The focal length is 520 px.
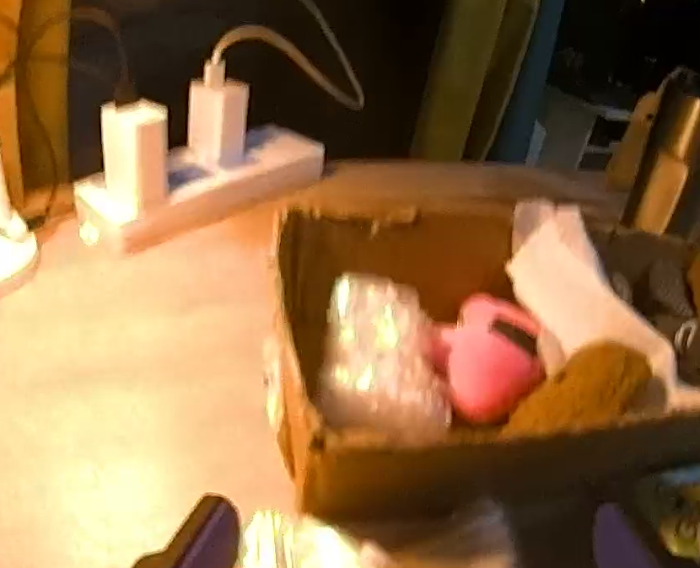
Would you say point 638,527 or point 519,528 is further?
point 519,528

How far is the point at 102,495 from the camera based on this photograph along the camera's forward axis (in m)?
0.17

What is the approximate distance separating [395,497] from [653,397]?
4.32 inches

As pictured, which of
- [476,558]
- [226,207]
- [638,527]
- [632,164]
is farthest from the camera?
[632,164]

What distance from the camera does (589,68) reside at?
1472 millimetres

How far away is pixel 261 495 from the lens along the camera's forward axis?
183 mm

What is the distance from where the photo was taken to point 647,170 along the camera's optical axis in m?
0.36

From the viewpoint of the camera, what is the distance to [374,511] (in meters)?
0.15

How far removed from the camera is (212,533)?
9.6cm

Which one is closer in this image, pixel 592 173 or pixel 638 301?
pixel 638 301

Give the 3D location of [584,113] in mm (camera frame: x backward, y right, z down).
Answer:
(-1053, 516, -410)

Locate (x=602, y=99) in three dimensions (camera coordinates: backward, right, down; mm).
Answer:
(-1096, 591, -473)

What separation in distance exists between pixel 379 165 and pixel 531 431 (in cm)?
36.5

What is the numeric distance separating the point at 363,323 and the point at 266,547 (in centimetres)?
9.5

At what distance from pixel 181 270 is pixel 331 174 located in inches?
7.15

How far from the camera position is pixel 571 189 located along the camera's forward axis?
50.2cm

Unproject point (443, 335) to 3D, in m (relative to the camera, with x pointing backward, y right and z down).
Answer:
(-0.225, 0.041, 0.023)

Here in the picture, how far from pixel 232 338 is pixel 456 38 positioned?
2.519 feet

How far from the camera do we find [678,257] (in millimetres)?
276

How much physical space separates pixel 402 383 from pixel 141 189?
0.21 metres

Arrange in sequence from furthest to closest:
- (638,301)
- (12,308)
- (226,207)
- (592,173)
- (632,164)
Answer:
(592,173)
(632,164)
(226,207)
(638,301)
(12,308)

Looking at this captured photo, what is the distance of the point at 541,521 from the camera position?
18.3 cm

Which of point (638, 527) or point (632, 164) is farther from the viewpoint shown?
point (632, 164)
